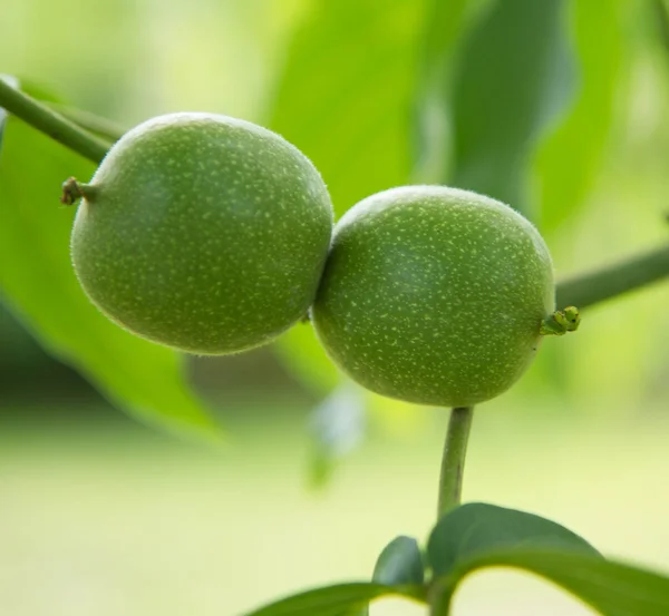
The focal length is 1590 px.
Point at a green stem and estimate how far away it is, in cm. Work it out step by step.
Position in the image: (454, 459)
Edge pixels: (440, 518), (463, 407)
Span in pixels = √((463 - 440)² + (518 - 407)²) = 113 px
Real span ≈ 1.8 cm
Distance from the camera = focal length × real span / span in pixels = 1590 × 1.8 / 113 = 25.3 cm
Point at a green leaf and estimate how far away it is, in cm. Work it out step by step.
Position in the image: (494, 534)
Edge pixels: (429, 538), (592, 547)
Span in pixels = √((592 - 429)² + (547 - 538)²) = 163 px
Real span ≈ 2.3 cm
Distance from the camera = focal length × real span / span in pixels = 1590 × 2.3 / 163 = 22.4 cm
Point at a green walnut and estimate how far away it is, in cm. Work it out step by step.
Position in the image: (202, 234)
Edge pixels: (75, 225), (329, 241)
Span in pixels = √((329 - 75)² + (241 - 225)²) = 255 px
Real span ≈ 4.2 cm
Distance from the camera = focal length × real span / span in pixels = 1590 × 4.2 / 255 = 26.2 cm
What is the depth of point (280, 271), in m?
0.267
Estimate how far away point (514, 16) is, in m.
0.353
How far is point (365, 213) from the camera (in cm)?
27.8
